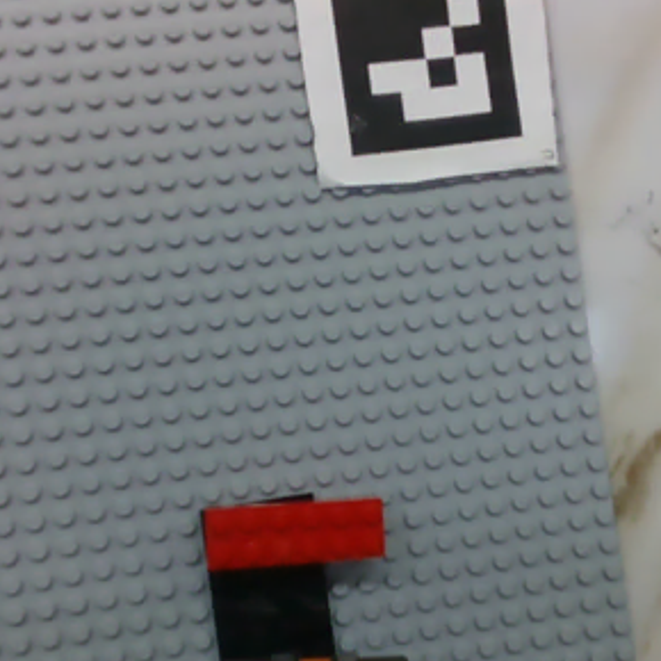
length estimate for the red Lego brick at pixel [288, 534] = 1.9 inches
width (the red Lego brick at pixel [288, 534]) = 0.6 inches
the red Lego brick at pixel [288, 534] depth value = 10.8 inches
